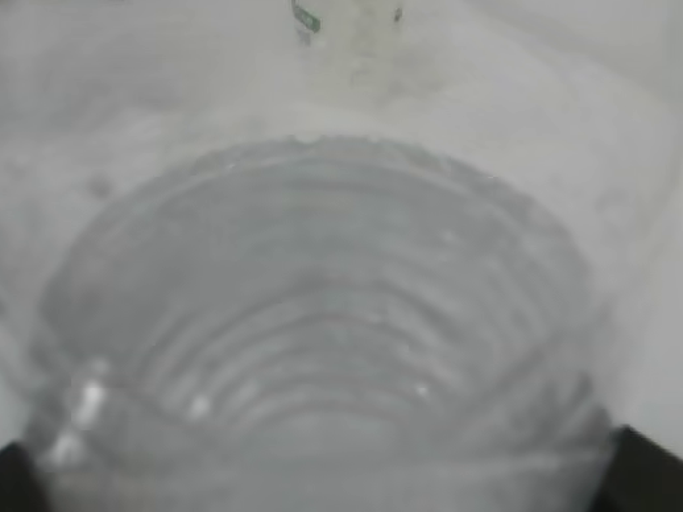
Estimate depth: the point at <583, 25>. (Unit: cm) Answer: 46 cm or so.
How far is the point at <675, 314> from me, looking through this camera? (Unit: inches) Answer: About 10 in from the camera.
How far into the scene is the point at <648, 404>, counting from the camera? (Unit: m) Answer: 0.22 m.
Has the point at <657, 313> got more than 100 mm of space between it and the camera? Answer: yep
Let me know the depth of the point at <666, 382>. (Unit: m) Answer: 0.23 m.
